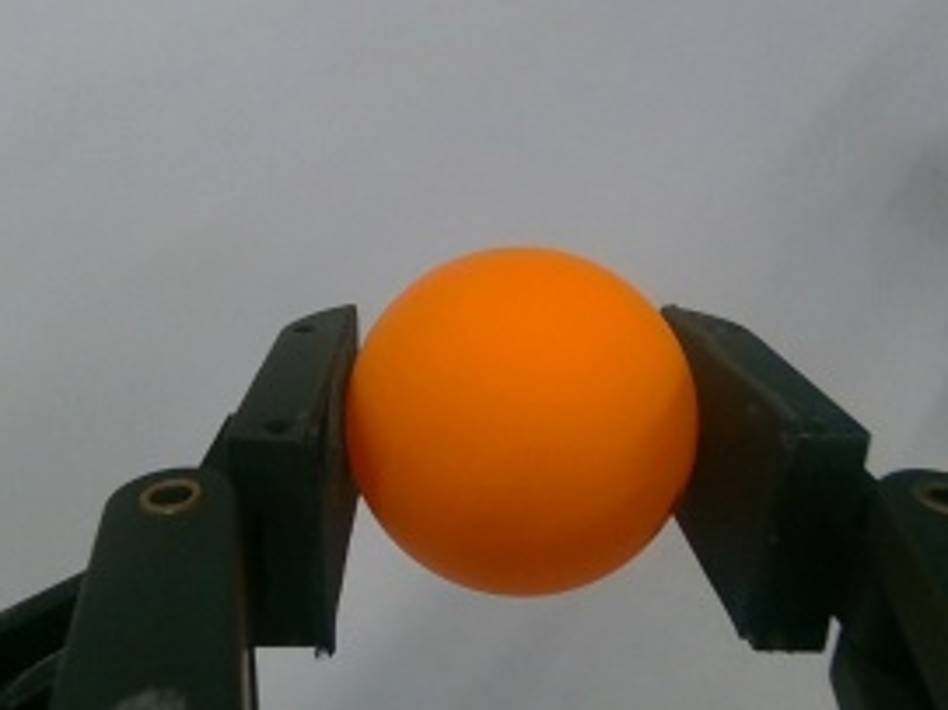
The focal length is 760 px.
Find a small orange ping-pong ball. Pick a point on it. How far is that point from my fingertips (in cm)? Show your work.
Where the fingertips would meet: at (498, 374), depth: about 11.2 cm
Small orange ping-pong ball: at (519, 386), depth: about 8.0 cm
Ahead = object depth - fingertip depth = 8.0 - 11.2 = -3.2 cm
Right of the fingertips: about -0.1 cm
Down from the fingertips: about 0.1 cm
Distance = sqrt(ahead^2 + right^2 + down^2) = sqrt((-3.2)^2 + (-0.1)^2 + 0.1^2) = 3.2 cm
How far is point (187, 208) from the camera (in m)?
0.237
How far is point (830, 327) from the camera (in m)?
0.266
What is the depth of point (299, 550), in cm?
7.8
